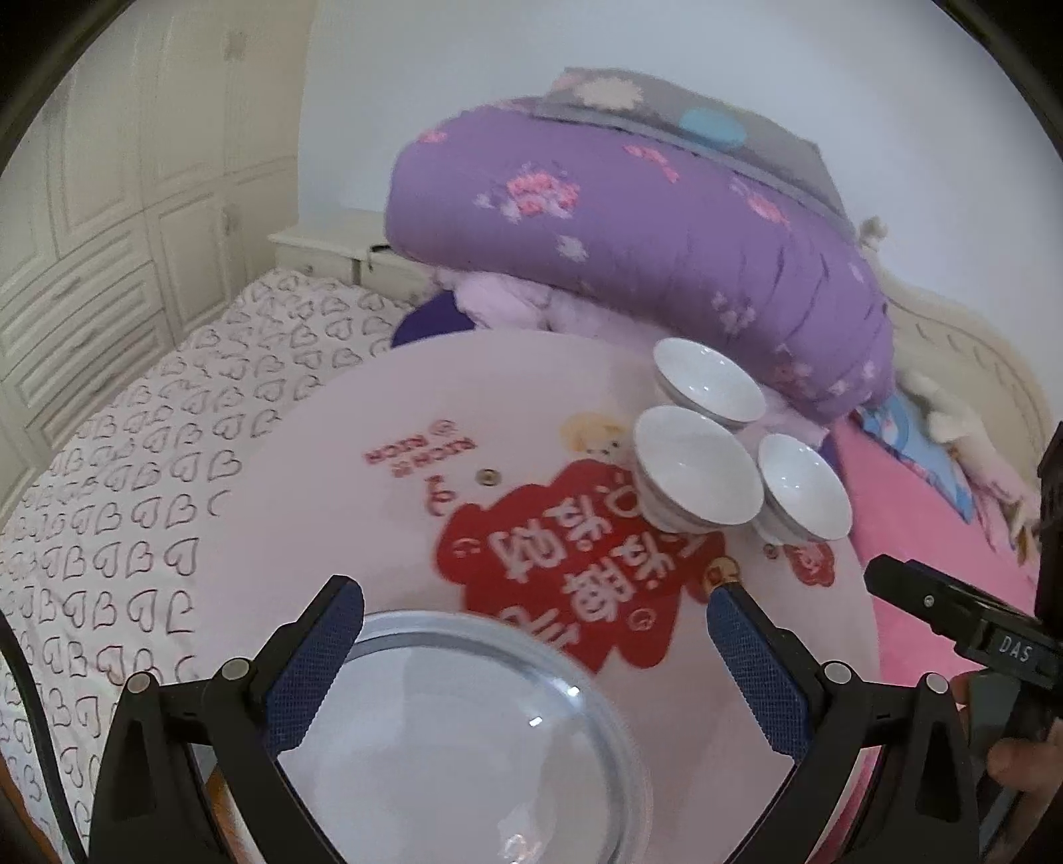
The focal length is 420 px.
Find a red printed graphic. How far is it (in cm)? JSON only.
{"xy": [566, 559], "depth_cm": 31.9}
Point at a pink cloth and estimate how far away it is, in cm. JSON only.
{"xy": [496, 301], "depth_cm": 61.0}
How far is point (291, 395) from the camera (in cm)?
88.0
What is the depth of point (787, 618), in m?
0.315
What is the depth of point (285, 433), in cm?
33.8
